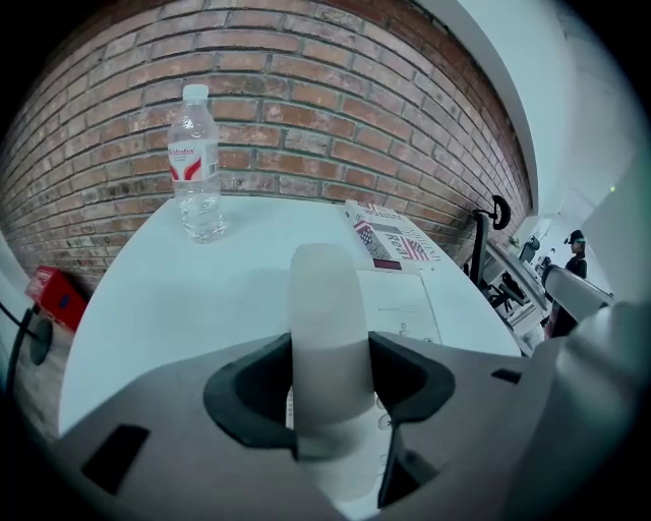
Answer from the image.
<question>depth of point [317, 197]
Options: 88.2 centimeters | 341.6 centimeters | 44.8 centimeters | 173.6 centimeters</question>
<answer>44.8 centimeters</answer>
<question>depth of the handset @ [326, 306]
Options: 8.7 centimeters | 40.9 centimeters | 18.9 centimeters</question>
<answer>8.7 centimeters</answer>
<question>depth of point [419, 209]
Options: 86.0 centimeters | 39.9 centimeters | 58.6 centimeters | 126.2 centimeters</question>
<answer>58.6 centimeters</answer>
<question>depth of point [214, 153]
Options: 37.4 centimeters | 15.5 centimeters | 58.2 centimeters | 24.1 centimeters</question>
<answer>15.5 centimeters</answer>
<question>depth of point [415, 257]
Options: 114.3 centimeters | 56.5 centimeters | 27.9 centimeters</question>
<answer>27.9 centimeters</answer>
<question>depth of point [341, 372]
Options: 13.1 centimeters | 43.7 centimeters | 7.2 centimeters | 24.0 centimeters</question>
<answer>7.2 centimeters</answer>
